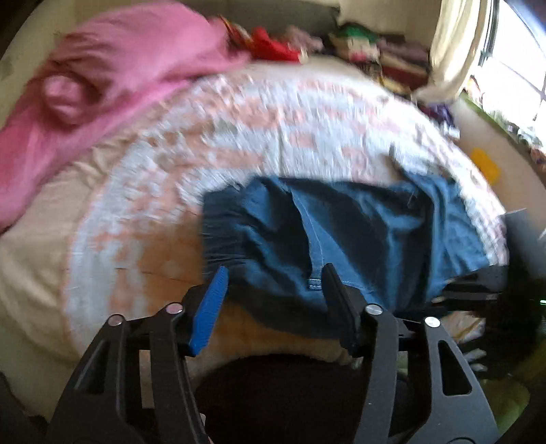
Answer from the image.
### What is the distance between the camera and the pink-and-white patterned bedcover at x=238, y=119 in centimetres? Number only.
36.0

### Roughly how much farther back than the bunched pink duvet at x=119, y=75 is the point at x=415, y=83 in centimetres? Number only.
106.4

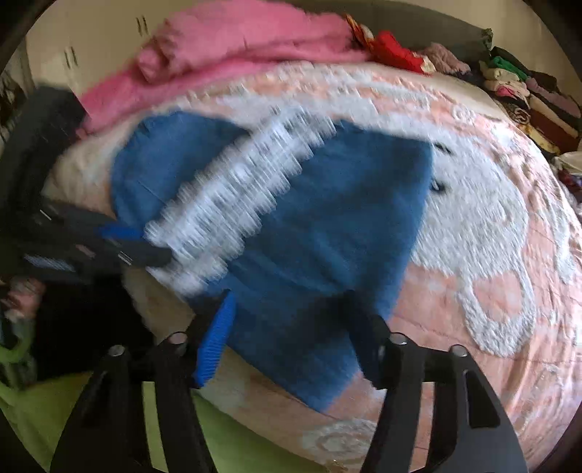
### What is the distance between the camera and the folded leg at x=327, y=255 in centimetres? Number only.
13.2

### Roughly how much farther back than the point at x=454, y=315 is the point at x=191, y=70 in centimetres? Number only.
35.1

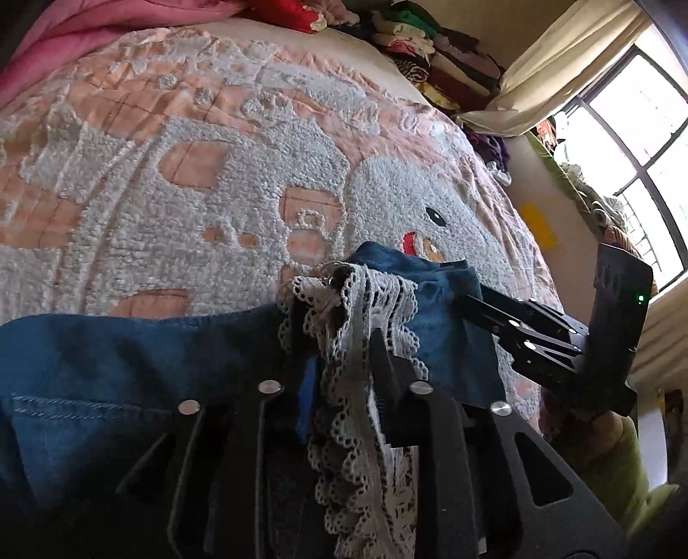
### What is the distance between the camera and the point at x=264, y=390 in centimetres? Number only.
7.3

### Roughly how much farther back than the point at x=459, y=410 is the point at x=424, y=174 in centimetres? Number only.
26.0

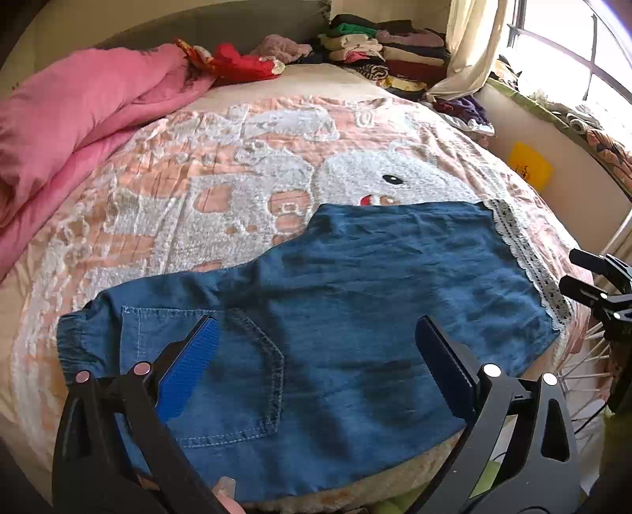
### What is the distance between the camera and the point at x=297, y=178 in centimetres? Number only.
30.7

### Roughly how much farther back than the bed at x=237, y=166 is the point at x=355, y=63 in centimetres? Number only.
95.2

